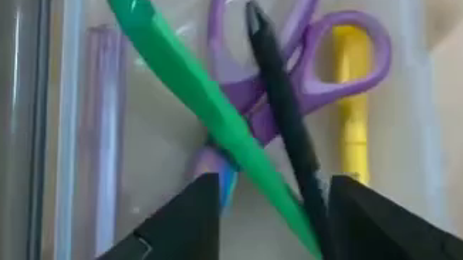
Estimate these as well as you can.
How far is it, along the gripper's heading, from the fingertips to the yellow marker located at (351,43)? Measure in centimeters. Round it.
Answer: It's 9 cm.
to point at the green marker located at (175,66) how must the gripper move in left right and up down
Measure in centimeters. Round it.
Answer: Shift 3 cm left and 2 cm up.
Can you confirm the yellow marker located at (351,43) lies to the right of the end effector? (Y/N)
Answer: Y
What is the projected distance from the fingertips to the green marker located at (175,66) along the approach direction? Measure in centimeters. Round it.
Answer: I'd say 4 cm.
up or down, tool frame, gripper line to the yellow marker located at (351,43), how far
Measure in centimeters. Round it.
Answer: Moving 2 cm up aligns it.
